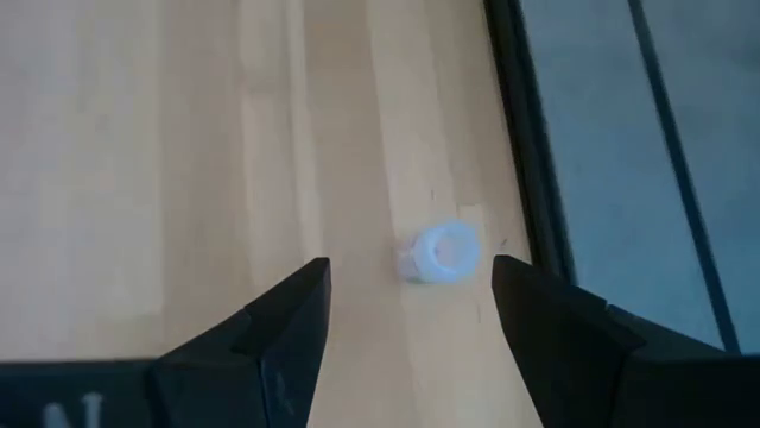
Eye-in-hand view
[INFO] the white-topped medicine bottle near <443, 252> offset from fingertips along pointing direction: 8 cm
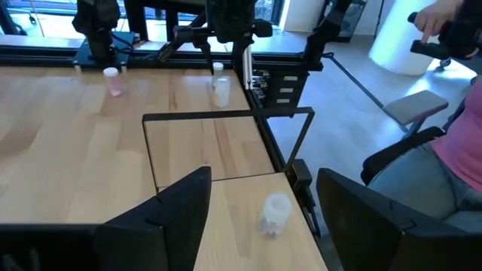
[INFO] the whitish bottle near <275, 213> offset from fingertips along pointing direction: 14 cm
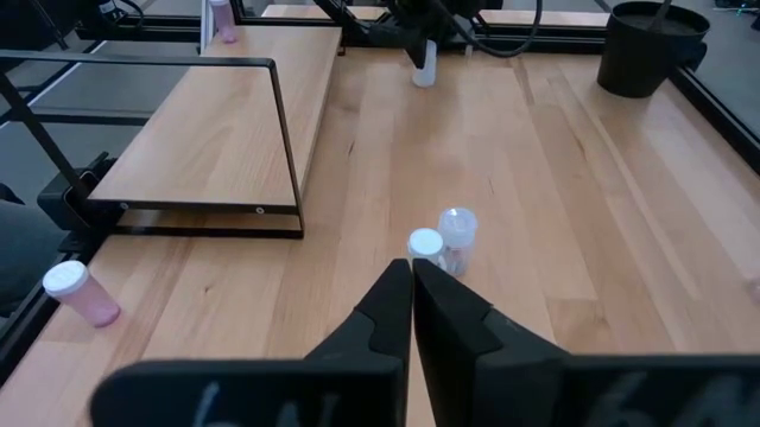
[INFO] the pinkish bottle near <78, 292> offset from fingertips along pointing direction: 15 cm
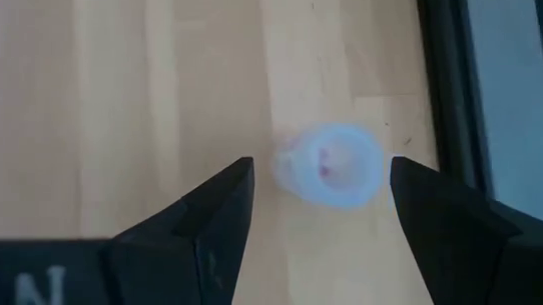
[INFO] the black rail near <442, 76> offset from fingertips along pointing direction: 9 cm
